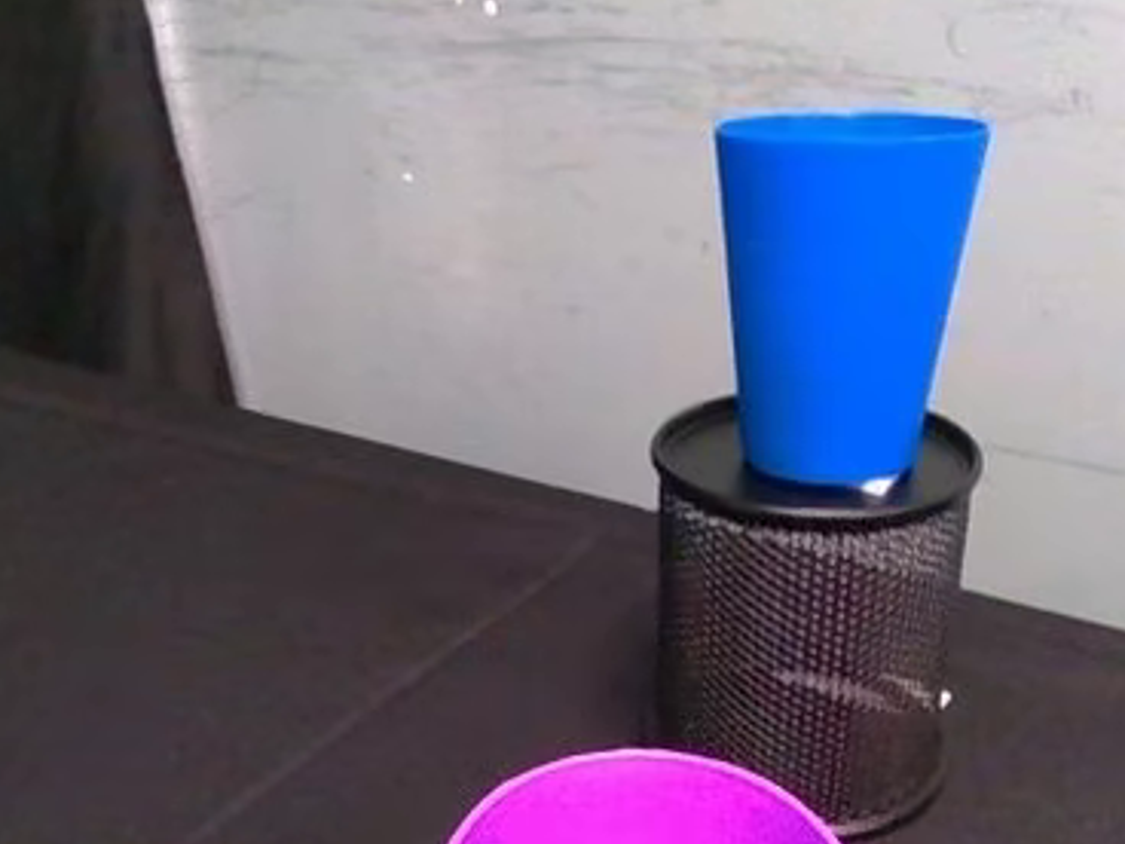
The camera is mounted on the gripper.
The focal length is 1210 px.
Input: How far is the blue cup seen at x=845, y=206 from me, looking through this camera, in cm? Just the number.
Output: 26.2
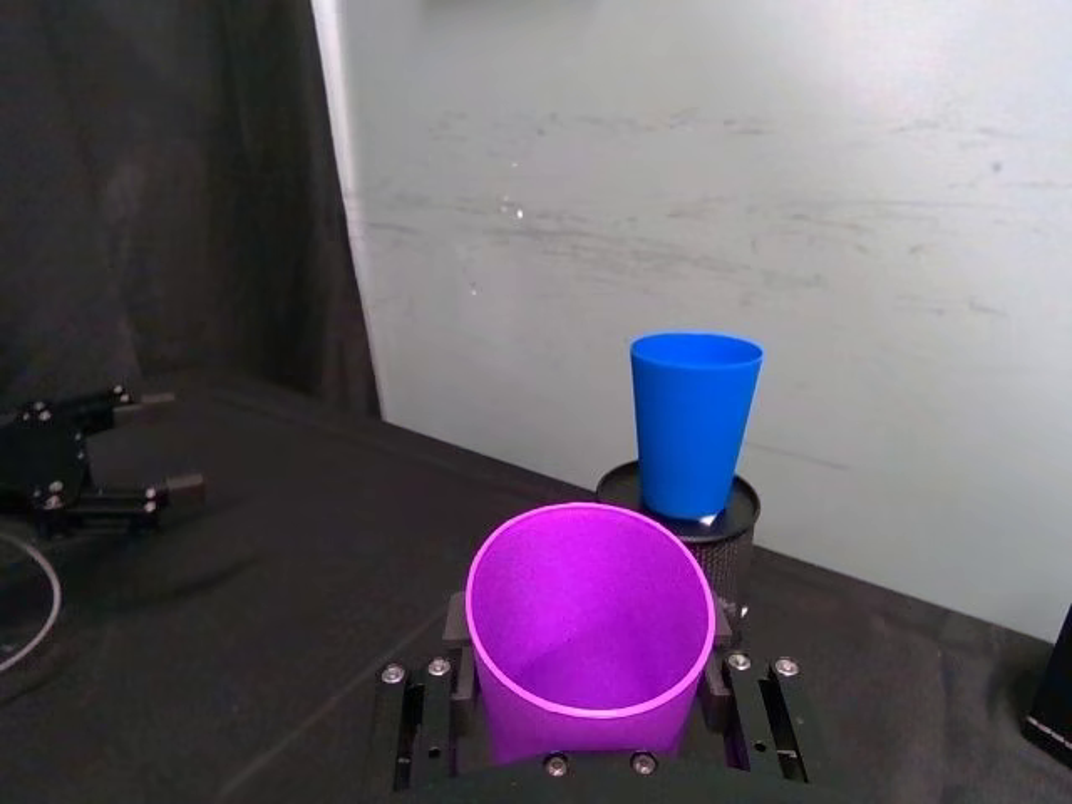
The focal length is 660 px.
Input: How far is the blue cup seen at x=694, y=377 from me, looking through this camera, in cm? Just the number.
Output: 29.5
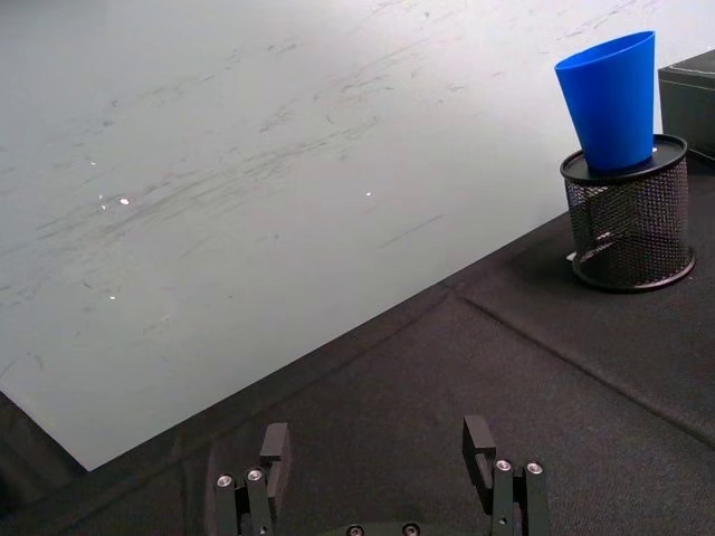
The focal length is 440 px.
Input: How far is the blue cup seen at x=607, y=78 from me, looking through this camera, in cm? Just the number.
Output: 29.3
